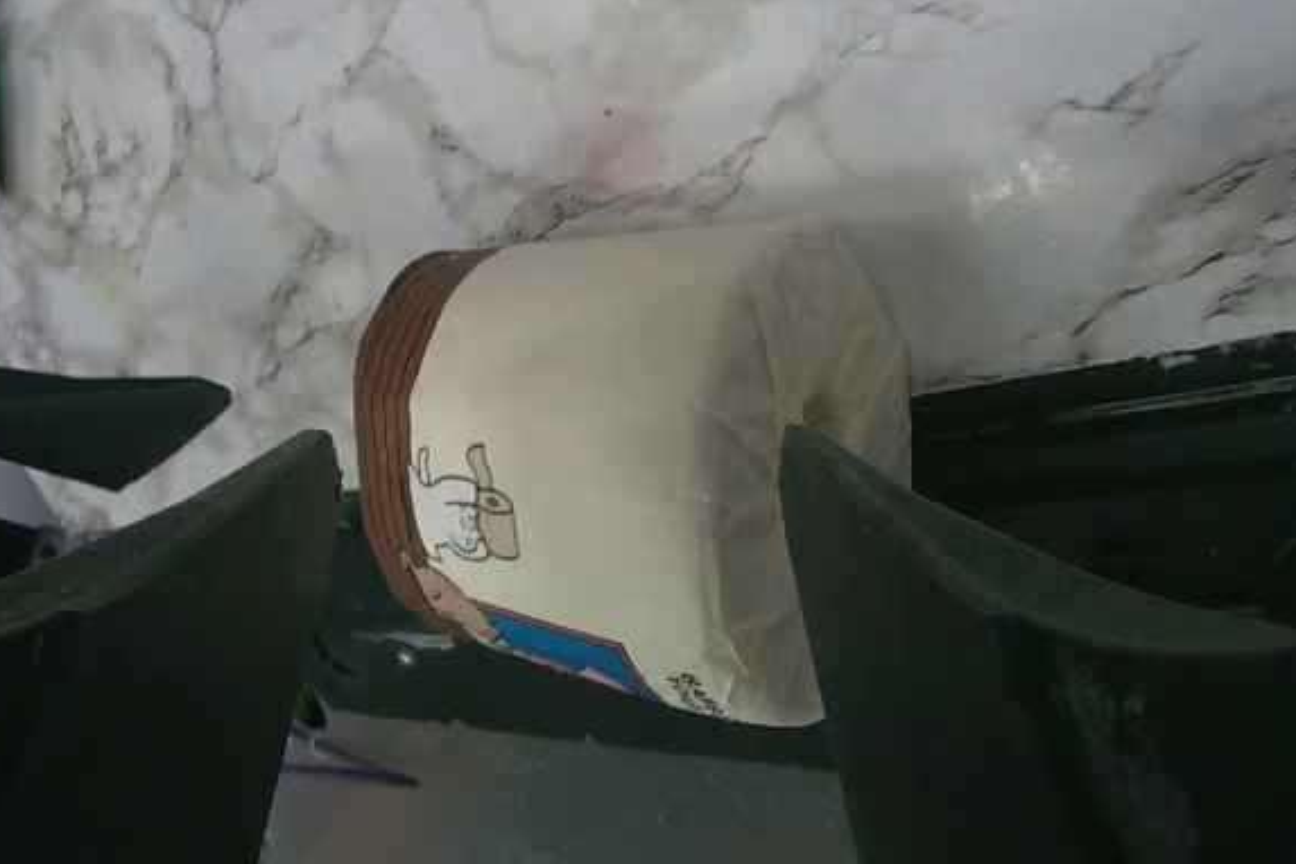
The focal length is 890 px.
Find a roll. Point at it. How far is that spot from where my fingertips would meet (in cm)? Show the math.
Where the fingertips would meet: at (555, 443), depth ≈ 14.9 cm
Roll: at (577, 410), depth ≈ 18.5 cm
Ahead = object depth - fingertip depth = 18.5 - 14.9 = 3.6 cm
Right of the fingertips ≈ 0.3 cm
Down from the fingertips ≈ -0.2 cm
Straight-line distance = sqrt(ahead^2 + right^2 + down^2) = sqrt(3.6^2 + 0.3^2 + (-0.2)^2) = 3.6 cm
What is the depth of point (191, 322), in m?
0.456
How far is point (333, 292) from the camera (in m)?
0.374
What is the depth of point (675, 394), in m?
0.173
